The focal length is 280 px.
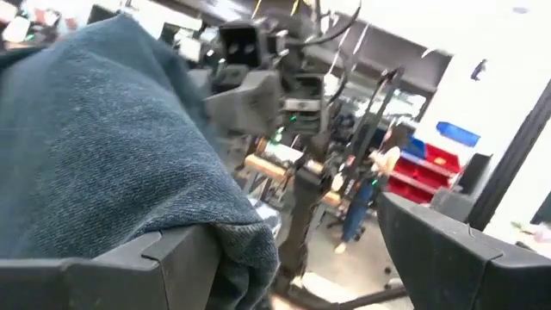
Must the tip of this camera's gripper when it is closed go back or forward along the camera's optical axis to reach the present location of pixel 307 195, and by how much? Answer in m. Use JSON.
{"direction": "forward", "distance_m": 0.537}

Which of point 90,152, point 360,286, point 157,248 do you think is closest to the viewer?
point 157,248

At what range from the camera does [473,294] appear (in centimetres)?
6.1

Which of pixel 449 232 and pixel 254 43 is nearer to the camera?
pixel 449 232

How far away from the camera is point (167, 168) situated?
105mm

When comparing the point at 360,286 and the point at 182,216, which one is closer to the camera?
the point at 182,216

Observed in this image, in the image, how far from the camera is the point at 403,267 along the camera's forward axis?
0.088 m

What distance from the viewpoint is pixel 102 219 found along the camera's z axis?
4.05 inches

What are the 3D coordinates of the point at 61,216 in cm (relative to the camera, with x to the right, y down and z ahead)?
(-8.3, 2.2, 10.6)

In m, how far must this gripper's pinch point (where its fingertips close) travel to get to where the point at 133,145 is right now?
0.073

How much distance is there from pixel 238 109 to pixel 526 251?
0.631 feet

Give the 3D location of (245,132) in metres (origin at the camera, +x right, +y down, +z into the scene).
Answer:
(-0.027, -0.022, 0.235)

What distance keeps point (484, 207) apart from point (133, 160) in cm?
75.1

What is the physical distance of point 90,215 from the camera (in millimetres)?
104

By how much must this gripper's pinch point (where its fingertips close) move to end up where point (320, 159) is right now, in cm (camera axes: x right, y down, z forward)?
(8.1, -1.5, 49.3)

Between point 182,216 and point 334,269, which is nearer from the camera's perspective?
point 182,216

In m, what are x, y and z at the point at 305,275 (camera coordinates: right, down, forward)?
(0.090, 0.391, 0.929)

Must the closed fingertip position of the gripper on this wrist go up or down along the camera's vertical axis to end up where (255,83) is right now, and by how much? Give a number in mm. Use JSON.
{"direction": "up", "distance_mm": 83}

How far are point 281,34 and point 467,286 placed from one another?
0.898 feet

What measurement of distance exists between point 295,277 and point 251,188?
157.2cm

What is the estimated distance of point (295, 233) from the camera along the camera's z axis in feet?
2.355

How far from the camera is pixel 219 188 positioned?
10.1 centimetres

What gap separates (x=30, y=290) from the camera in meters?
0.035

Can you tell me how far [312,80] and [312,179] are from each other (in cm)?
37.2

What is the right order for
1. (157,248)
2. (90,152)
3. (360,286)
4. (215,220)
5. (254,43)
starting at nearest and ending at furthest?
(157,248) → (215,220) → (90,152) → (254,43) → (360,286)

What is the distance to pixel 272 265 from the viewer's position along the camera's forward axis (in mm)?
102

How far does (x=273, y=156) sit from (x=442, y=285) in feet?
7.495
